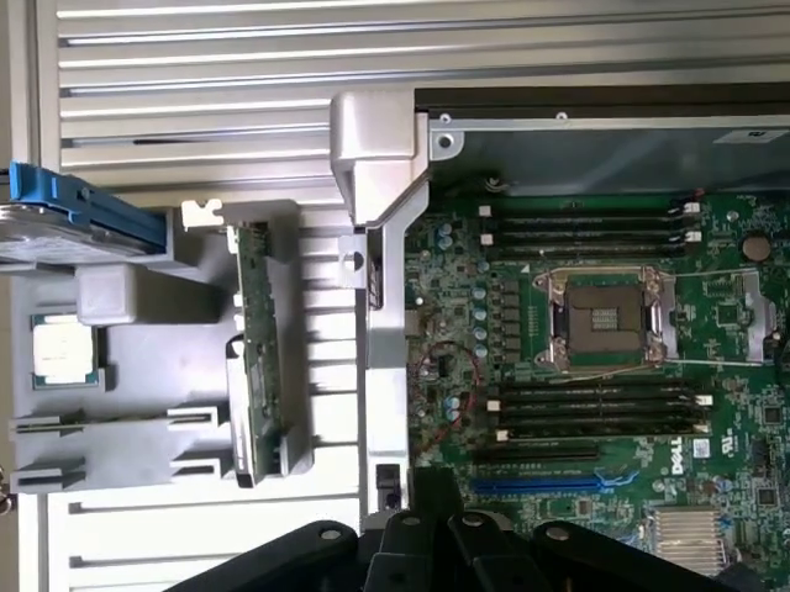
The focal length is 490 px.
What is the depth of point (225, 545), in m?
0.362
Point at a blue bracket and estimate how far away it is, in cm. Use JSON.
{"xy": [64, 194], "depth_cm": 22.7}
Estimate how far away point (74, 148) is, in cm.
37.7
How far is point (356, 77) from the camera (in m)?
0.380
